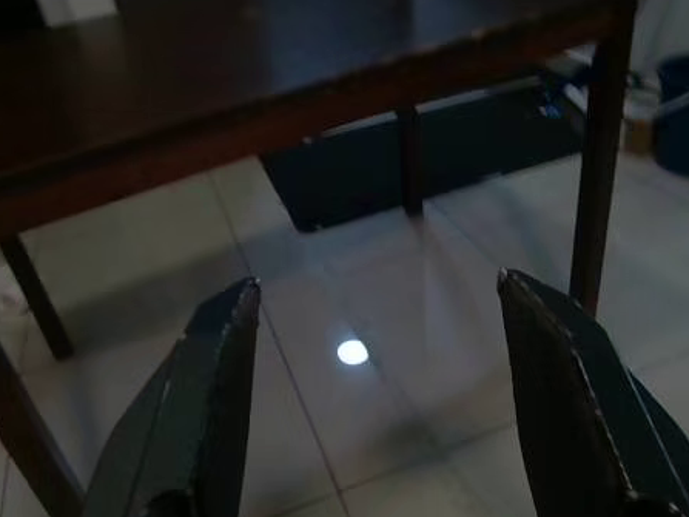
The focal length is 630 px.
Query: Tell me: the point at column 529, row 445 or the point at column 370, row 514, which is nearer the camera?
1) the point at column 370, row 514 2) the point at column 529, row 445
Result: 2
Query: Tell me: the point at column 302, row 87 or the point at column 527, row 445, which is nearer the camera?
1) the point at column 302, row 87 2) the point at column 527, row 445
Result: 2
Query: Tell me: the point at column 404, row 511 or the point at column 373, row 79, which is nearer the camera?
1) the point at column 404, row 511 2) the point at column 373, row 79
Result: 2
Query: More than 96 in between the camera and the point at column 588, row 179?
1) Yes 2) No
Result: 2
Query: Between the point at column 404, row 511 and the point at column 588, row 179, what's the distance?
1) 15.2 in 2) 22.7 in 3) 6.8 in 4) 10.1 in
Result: 2
